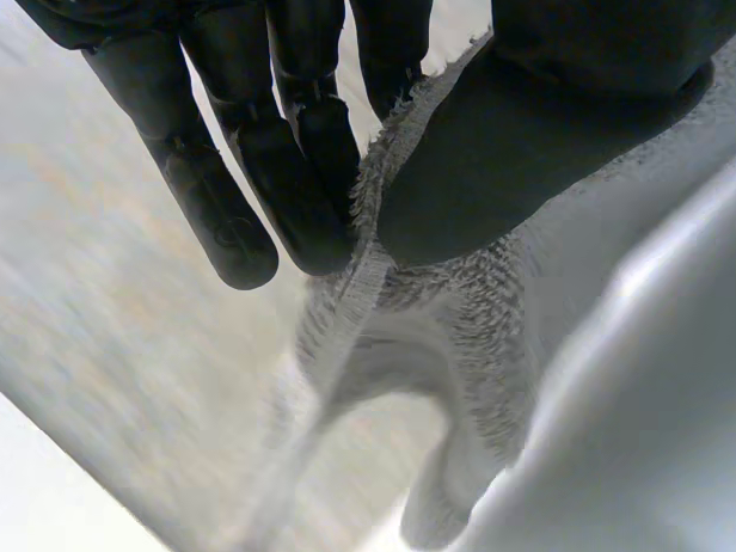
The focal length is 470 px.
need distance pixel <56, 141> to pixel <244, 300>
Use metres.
About 0.305 metres.
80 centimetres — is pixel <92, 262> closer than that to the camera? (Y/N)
Y
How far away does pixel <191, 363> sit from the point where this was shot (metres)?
About 0.572 metres.
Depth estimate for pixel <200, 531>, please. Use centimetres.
Depth: 55.8 centimetres.
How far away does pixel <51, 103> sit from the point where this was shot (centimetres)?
Pixel <51, 103> sits about 58.5 centimetres away.
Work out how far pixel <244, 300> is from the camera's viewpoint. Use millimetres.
Pixel <244, 300> sits about 581 millimetres away.
